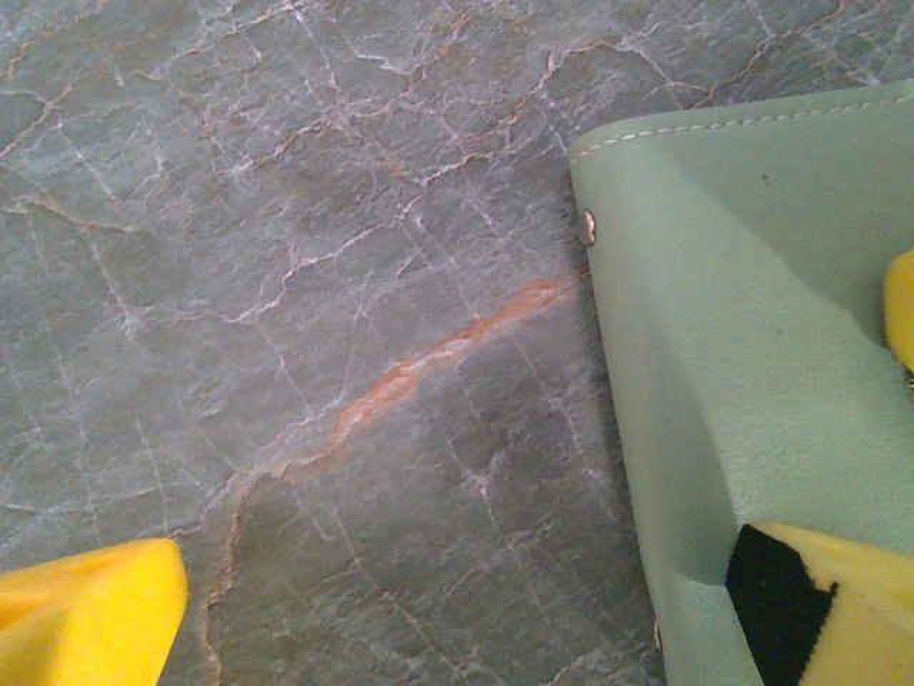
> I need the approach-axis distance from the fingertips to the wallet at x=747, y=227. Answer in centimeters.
3.1 centimeters
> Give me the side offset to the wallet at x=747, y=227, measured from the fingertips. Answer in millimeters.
52 millimeters to the right
